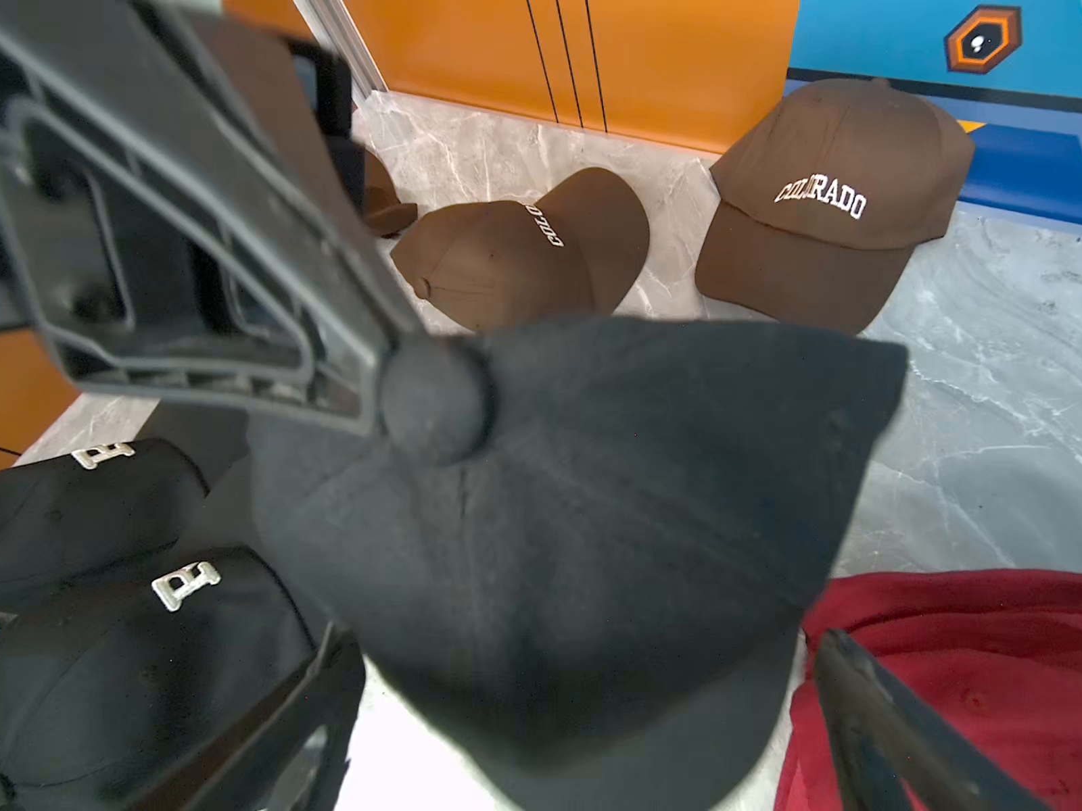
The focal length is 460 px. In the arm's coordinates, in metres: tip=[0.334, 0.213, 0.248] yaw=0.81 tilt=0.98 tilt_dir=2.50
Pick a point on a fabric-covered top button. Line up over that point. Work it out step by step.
Fabric-covered top button: at (435, 399)
Spot straight below the gripper: (655, 664)
Gap right in the picture ≈ -0.009 m
Gap up in the picture ≈ 0.026 m
Picture right, in the arm's axes = (cos(yaw), sin(yaw)) = (cos(0.81), sin(0.81)) = (0.689, 0.724)
Picture up, in the arm's axes = (-sin(yaw), cos(yaw)) = (-0.724, 0.689)
Move = gap right · picture right + gap up · picture up = -0.009 · (0.689, 0.724) + 0.026 · (-0.724, 0.689) = (-0.025, 0.011) m
Target = tip + move = (0.334, 0.213) + (-0.025, 0.011) = (0.309, 0.224) m
Length of the move = √((-0.025)² + 0.011²) = 0.027 m
Already lined up (within 0.02 m)? 0.027 ≥ 0.02, so no
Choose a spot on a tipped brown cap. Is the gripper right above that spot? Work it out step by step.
Tipped brown cap: at (523, 253)
Spot straight below the gripper: (655, 664)
Gap right in the picture ≈ -0.083 m
Gap up in the picture ≈ 0.270 m
Picture right, in the arm's axes = (cos(yaw), sin(yaw)) = (cos(0.81), sin(0.81)) = (0.689, 0.724)
Picture up, in the arm's axes = (-sin(yaw), cos(yaw)) = (-0.724, 0.689)
Move = gap right · picture right + gap up · picture up = -0.083 · (0.689, 0.724) + 0.270 · (-0.724, 0.689) = (-0.253, 0.126) m
Target = tip + move = (0.334, 0.213) + (-0.253, 0.126) = (0.081, 0.339) m
Length of the move = √((-0.253)² + 0.126²) = 0.283 m
Lined up (within 0.02 m)? 0.283 ≥ 0.02, so no
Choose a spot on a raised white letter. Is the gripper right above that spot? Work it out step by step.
Raised white letter: at (184, 583)
Spot straight below the gripper: (655, 664)
Gap right in the picture ≈ -0.305 m
Gap up in the picture ≈ 0.041 m
Picture right, in the arm's axes = (cos(yaw), sin(yaw)) = (cos(0.81), sin(0.81)) = (0.689, 0.724)
Picture up, in the arm's axes = (-sin(yaw), cos(yaw)) = (-0.724, 0.689)
Move = gap right · picture right + gap up · picture up = -0.305 · (0.689, 0.724) + 0.041 · (-0.724, 0.689) = (-0.240, -0.193) m
Target = tip + move = (0.334, 0.213) + (-0.240, -0.193) = (0.094, 0.020) m
Length of the move = √((-0.240)² + (-0.193)²) = 0.308 m
Lined up (within 0.02 m)? 0.308 ≥ 0.02, so no
